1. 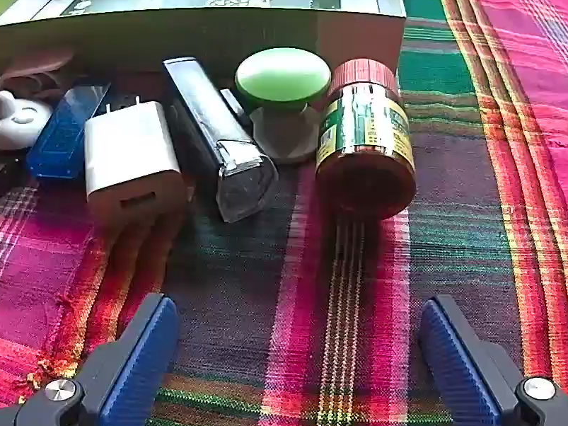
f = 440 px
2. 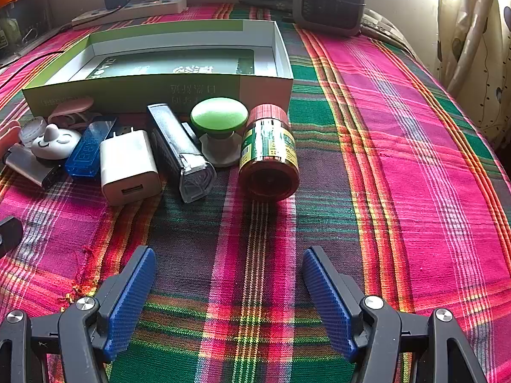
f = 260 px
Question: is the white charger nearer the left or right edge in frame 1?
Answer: Left.

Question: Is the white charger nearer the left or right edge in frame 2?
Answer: Left.

